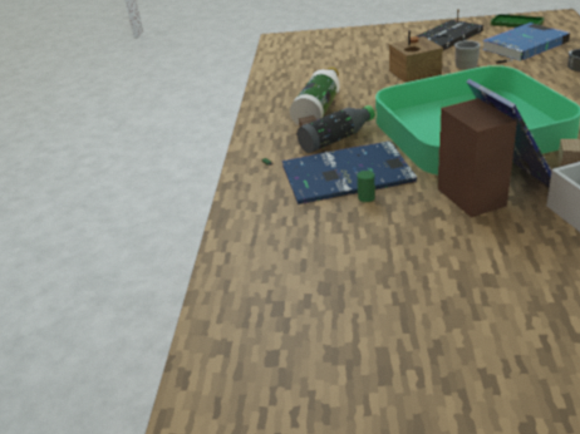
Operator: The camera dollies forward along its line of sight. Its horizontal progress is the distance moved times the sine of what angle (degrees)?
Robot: 56°.
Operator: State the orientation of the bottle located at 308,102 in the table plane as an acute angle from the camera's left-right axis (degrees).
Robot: 72°.
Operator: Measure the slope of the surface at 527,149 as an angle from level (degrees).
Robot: 59°.
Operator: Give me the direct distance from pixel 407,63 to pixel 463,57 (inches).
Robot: 6 in.
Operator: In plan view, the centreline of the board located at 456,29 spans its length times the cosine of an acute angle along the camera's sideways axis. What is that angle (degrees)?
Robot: 42°.
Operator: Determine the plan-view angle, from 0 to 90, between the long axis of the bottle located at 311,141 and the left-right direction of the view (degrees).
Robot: 36°.
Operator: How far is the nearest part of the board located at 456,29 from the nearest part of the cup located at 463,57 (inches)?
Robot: 3 in.
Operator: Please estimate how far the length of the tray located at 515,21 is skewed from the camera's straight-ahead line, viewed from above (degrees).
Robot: 52°.
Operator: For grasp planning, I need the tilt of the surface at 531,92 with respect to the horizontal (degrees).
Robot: 90°.
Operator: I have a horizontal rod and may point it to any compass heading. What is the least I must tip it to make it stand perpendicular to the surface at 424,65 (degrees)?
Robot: 0°.
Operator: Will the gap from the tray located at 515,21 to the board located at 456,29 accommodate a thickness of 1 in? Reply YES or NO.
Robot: YES.
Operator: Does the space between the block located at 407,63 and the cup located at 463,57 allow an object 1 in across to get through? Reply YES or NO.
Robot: YES.
